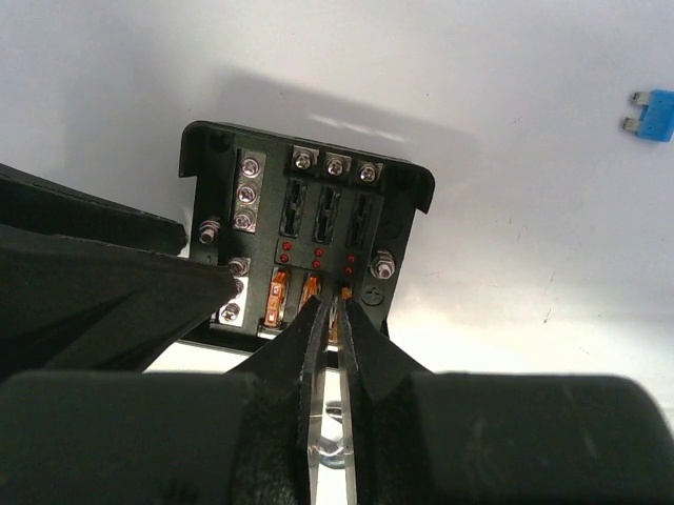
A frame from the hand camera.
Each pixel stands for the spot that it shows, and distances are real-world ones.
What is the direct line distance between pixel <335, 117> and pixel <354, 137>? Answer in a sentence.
The straight-line distance between pixel <335, 117> and pixel <354, 137> is 11 mm.
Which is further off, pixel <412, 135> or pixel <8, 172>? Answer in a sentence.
Ranking pixel <412, 135> and pixel <8, 172> by depth, the farther comes out as pixel <412, 135>.
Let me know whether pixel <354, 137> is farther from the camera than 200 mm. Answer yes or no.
no
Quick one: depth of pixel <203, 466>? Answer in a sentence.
Pixel <203, 466> appears at a camera distance of 32 mm.
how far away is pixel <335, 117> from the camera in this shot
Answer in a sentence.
From the lens, pixel <335, 117> is about 165 mm away.
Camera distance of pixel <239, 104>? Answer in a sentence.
The estimated depth of pixel <239, 104> from the camera is 164 mm.
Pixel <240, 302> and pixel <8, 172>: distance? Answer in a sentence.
Measured in 3D, the distance from pixel <240, 302> to pixel <8, 172> is 87 mm.
